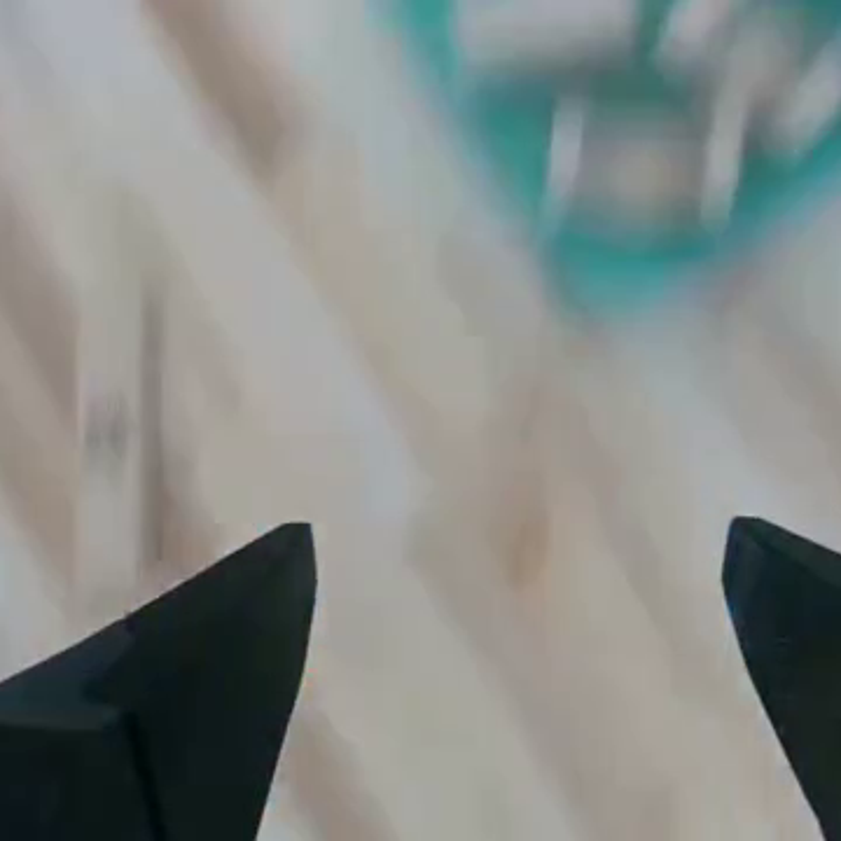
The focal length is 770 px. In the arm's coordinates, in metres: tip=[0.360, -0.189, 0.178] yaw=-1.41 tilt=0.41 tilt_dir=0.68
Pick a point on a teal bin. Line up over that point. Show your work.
Teal bin: at (697, 141)
Spot straight below the gripper: (577, 472)
Offset right in the image ≈ 0.041 m
Offset up in the image ≈ 0.113 m
Image right, in the arm's axes = (cos(yaw), sin(yaw)) = (cos(-1.41), sin(-1.41)) = (0.160, -0.987)
Image up, in the arm's axes = (-sin(yaw), cos(yaw)) = (0.987, 0.160)
Move = offset right * image right + offset up * image up = 0.041 * (0.160, -0.987) + 0.113 * (0.987, 0.160) = (0.118, -0.022) m
New position = tip + move = (0.360, -0.189) + (0.118, -0.022) = (0.478, -0.211) m
Length of the move = sqrt(0.118^2 + (-0.022)^2) = 0.120 m
Lined up before moving (within 0.02 m)? 0.120 >= 0.02, so no
